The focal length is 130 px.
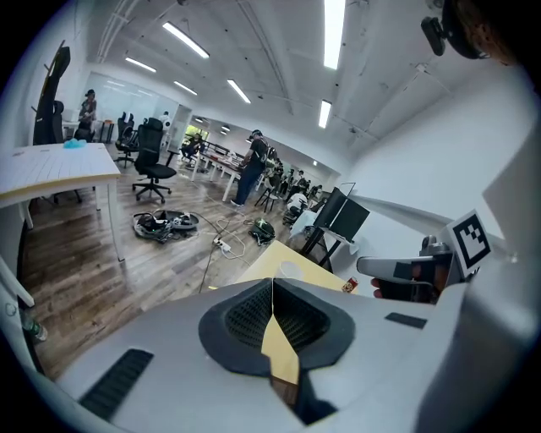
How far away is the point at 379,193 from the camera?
1576 millimetres

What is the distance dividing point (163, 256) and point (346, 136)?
5086 mm

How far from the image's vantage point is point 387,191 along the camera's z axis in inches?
55.14

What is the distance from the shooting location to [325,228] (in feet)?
5.081

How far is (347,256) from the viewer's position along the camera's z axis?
186.5 centimetres

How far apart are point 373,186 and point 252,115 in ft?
16.252

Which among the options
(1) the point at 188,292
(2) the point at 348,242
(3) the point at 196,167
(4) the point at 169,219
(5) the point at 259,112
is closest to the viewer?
(1) the point at 188,292

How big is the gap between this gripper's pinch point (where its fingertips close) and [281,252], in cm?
59.3

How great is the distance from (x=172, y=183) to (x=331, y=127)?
4.656 meters

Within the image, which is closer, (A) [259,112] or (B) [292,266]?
(B) [292,266]

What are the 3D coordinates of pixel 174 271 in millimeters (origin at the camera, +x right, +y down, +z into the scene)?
(-851, 496, 915)

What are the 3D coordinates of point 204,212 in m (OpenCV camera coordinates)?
(-1.104, -0.034, 1.961)

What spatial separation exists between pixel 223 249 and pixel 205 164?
13.650 ft

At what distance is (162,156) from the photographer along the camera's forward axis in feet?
11.066

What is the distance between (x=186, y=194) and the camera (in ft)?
7.158

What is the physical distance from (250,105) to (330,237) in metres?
5.603

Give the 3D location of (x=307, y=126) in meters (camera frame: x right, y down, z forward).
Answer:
(1.304, -3.217, 4.024)

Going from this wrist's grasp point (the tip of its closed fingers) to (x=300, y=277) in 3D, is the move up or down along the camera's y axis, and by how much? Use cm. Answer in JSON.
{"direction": "down", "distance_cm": 18.1}

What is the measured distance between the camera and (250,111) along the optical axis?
4.276 m

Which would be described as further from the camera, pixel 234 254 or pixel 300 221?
pixel 300 221

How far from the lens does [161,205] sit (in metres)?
1.521

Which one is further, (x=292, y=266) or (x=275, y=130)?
(x=275, y=130)

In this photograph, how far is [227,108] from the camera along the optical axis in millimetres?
4357

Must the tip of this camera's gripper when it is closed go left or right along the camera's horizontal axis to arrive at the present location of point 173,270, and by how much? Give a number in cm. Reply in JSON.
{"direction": "left", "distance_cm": 87.0}

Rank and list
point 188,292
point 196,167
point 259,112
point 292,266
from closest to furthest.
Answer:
point 292,266 < point 188,292 < point 196,167 < point 259,112

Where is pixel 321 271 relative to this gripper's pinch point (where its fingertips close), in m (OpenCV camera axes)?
(0.281, 0.276, 0.563)

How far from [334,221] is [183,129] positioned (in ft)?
21.311
